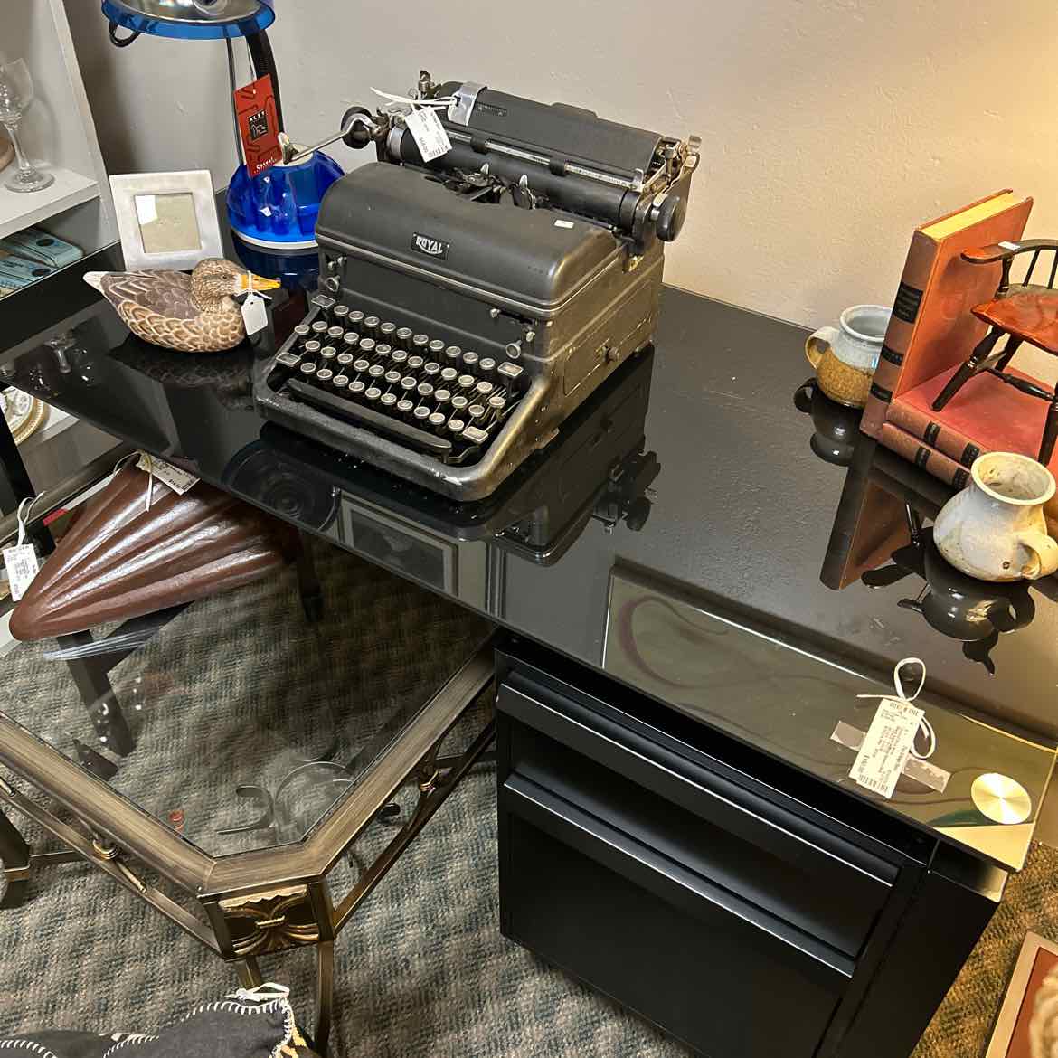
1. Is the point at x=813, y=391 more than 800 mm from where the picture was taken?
yes
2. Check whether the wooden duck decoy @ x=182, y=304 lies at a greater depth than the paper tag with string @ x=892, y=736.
yes
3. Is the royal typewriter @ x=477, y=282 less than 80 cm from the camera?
no
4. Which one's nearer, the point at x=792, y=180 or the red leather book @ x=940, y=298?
Pretty sure it's the red leather book @ x=940, y=298.
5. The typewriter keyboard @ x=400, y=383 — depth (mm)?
Around 1510 mm.
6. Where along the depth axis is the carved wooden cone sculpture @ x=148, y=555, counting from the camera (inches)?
That's 65.9 in.
